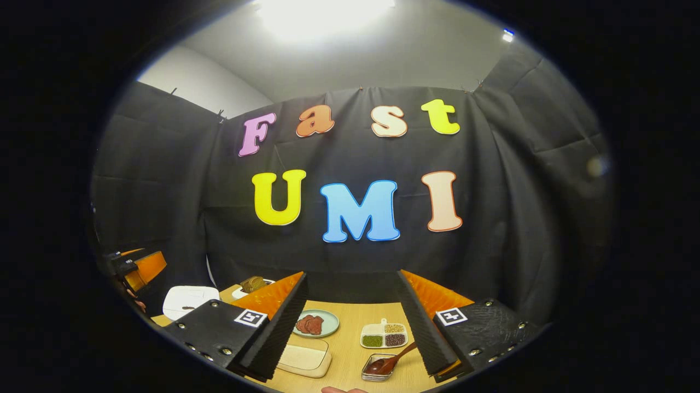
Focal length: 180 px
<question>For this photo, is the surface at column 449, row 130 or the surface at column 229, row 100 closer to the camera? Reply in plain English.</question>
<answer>The nearer to the camera, of the surface at column 449, row 130 and the surface at column 229, row 100, is the surface at column 449, row 130.</answer>
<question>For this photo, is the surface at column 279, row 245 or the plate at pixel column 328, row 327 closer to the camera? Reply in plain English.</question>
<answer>The nearer to the camera, of the surface at column 279, row 245 and the plate at pixel column 328, row 327, is the plate at pixel column 328, row 327.</answer>
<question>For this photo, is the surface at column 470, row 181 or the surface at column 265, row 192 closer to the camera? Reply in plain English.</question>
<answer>The nearer to the camera, of the surface at column 470, row 181 and the surface at column 265, row 192, is the surface at column 470, row 181.</answer>
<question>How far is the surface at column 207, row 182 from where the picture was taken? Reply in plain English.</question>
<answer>The estimated depth of the surface at column 207, row 182 from the camera is 32.0 inches.</answer>
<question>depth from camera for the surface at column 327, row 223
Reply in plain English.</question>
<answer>The surface at column 327, row 223 appears at a camera distance of 31.3 inches.</answer>
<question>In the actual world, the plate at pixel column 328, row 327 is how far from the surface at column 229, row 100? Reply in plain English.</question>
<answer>The straight-line distance between the plate at pixel column 328, row 327 and the surface at column 229, row 100 is 104.4 inches.</answer>
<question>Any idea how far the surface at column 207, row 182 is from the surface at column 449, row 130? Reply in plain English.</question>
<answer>In the real scene, the surface at column 207, row 182 and the surface at column 449, row 130 are separated by 57.7 inches, point to point.</answer>
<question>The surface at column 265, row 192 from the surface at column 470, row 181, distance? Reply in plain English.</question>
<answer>Taking depth into account, the surface at column 265, row 192 and the surface at column 470, row 181 are 41.2 inches apart.</answer>
